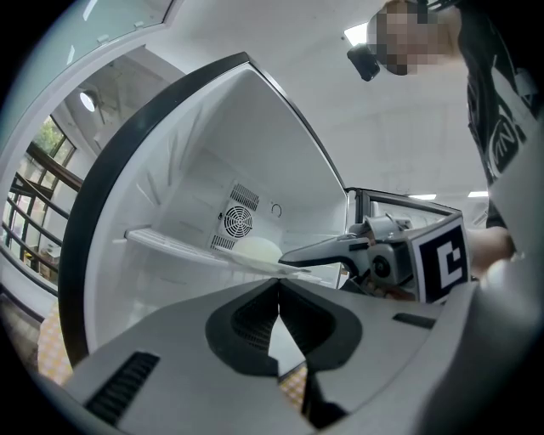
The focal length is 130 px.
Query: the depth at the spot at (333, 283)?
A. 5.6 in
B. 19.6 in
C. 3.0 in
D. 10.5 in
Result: D.
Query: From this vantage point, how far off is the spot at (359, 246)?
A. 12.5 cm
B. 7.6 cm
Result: A.
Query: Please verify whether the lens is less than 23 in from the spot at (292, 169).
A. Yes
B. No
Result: A.
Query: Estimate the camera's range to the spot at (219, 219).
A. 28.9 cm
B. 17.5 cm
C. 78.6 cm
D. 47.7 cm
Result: A.
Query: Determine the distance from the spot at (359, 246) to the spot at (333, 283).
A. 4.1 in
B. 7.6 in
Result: B.
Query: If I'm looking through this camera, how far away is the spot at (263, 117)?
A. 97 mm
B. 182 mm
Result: B.
